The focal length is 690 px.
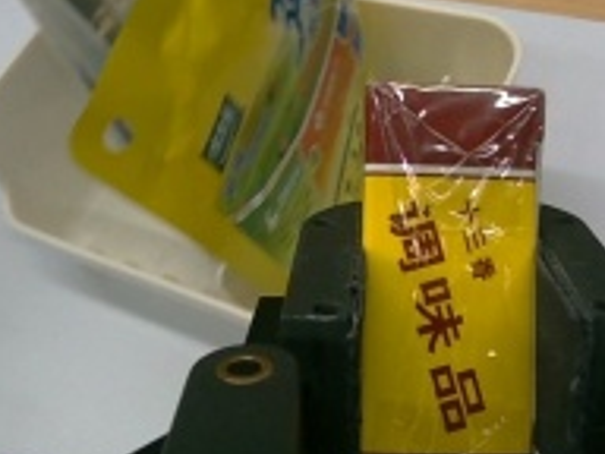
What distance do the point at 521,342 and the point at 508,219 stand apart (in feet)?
0.053

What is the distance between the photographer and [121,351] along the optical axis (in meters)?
0.351

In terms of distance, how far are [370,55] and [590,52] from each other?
0.440 feet

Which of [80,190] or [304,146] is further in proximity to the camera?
[80,190]

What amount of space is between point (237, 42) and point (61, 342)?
0.244m

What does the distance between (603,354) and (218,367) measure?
1.61 inches

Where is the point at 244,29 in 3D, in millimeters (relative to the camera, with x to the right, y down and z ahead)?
(-14, -49, 172)

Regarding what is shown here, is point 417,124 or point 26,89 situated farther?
point 26,89

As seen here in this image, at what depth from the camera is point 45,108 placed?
36.0cm

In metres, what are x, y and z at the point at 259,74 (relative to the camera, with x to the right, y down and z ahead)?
(-0.011, -0.040, 0.182)

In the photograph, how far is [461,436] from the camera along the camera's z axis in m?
0.089

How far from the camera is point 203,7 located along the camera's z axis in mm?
161

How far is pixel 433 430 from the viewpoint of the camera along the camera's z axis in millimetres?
89

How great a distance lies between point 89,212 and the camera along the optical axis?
0.395 meters

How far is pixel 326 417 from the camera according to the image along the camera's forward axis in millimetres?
77

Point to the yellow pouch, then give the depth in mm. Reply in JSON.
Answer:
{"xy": [231, 74], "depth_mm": 170}

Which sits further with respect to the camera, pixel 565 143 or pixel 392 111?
pixel 565 143

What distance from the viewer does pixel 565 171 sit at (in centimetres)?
32.9
